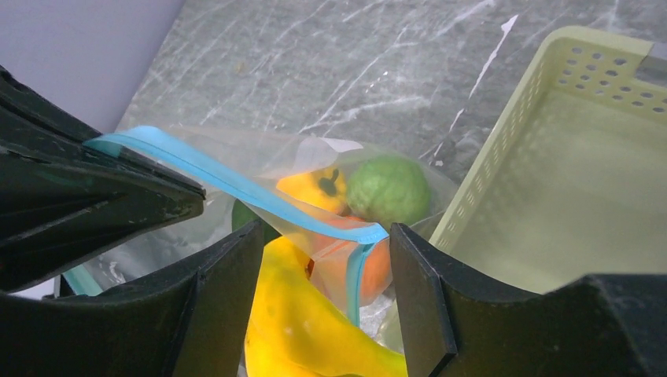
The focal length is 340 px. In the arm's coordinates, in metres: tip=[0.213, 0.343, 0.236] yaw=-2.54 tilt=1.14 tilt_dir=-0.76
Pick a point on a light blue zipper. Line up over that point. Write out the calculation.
Light blue zipper: pixel (145, 139)
Spot straight below the gripper: (326, 229)
Error right in the image ≈ -0.049 m
Error up in the image ≈ 0.031 m
Image right, in the arm's axes = (cos(yaw), sin(yaw)) = (cos(-2.54), sin(-2.54)) = (-0.824, -0.566)
Image up, in the arm's axes = (-sin(yaw), cos(yaw)) = (0.566, -0.824)
Move = error right × image right + error up × image up = -0.049 × (-0.824, -0.566) + 0.031 × (0.566, -0.824) = (0.058, 0.002) m
Target = tip + move = (0.213, 0.343) + (0.058, 0.002) = (0.271, 0.345) m
Length of the move = √(0.058² + 0.002²) = 0.058 m
Lined up to begin with (within 0.02 m)? 0.058 ≥ 0.02, so no
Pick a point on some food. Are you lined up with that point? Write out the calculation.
Food: pixel (388, 184)
Spot straight below the gripper: (326, 229)
Error right in the image ≈ -0.012 m (measured in the arm's xy plane; from this camera angle, the point appears right of the landing spot)
Error up in the image ≈ 0.051 m
Image right, in the arm's axes = (cos(yaw), sin(yaw)) = (cos(-2.54), sin(-2.54)) = (-0.824, -0.566)
Image up, in the arm's axes = (-sin(yaw), cos(yaw)) = (0.566, -0.824)
Move = error right × image right + error up × image up = -0.012 × (-0.824, -0.566) + 0.051 × (0.566, -0.824) = (0.039, -0.035) m
Target = tip + move = (0.213, 0.343) + (0.039, -0.035) = (0.252, 0.308) m
Length of the move = √(0.039² + (-0.035)²) = 0.052 m
Lined up (within 0.02 m)? 0.052 ≥ 0.02, so no
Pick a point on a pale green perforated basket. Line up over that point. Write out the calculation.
Pale green perforated basket: pixel (554, 217)
Spot straight below the gripper: (326, 229)
Error right in the image ≈ 0.118 m
Error up in the image ≈ 0.027 m
Image right, in the arm's axes = (cos(yaw), sin(yaw)) = (cos(-2.54), sin(-2.54)) = (-0.824, -0.566)
Image up, in the arm's axes = (-sin(yaw), cos(yaw)) = (0.566, -0.824)
Move = error right × image right + error up × image up = 0.118 × (-0.824, -0.566) + 0.027 × (0.566, -0.824) = (-0.082, -0.089) m
Target = tip + move = (0.213, 0.343) + (-0.082, -0.089) = (0.131, 0.254) m
Length of the move = √((-0.082)² + (-0.089)²) = 0.121 m
Lined up to begin with (within 0.02 m)? 0.121 ≥ 0.02, so no
